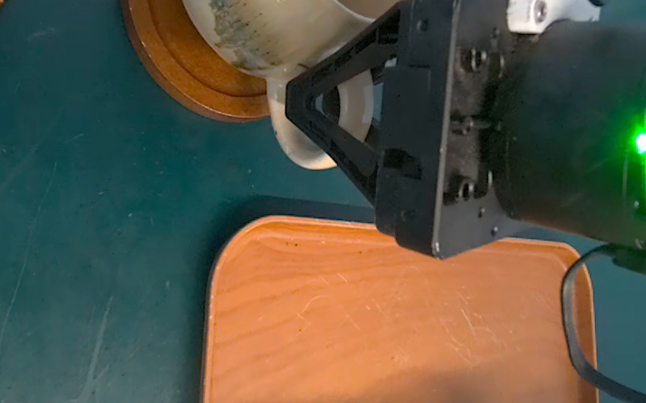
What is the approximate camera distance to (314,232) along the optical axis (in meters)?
0.292

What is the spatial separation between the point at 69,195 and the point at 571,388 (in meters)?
0.366

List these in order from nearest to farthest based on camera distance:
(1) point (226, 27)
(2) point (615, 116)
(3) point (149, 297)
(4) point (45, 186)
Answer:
(2) point (615, 116) < (1) point (226, 27) < (4) point (45, 186) < (3) point (149, 297)

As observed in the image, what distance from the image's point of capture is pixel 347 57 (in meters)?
0.180

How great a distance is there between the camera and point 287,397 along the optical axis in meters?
0.278

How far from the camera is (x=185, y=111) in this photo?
0.256m

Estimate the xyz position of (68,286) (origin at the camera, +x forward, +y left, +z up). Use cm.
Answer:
(22.5, 10.5, -3.1)

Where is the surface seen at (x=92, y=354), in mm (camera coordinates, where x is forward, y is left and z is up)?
(230, 96, -58)

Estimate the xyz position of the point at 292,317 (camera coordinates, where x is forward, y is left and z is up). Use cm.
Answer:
(28.2, 1.6, -5.4)

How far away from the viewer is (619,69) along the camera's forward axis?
12.2cm

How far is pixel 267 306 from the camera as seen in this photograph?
27.4cm

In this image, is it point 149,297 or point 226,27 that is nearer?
point 226,27

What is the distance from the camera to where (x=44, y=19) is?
0.222 m

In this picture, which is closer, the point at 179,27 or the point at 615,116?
the point at 615,116

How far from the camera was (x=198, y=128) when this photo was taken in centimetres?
26.0

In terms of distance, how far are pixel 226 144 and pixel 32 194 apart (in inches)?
3.47

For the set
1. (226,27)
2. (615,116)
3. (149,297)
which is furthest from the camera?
(149,297)

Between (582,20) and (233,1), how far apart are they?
113 mm

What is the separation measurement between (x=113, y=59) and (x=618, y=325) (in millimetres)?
434

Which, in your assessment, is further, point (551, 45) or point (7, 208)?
point (7, 208)

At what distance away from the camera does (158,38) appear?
241 millimetres

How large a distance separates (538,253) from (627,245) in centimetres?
28.9

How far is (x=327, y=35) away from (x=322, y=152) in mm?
42
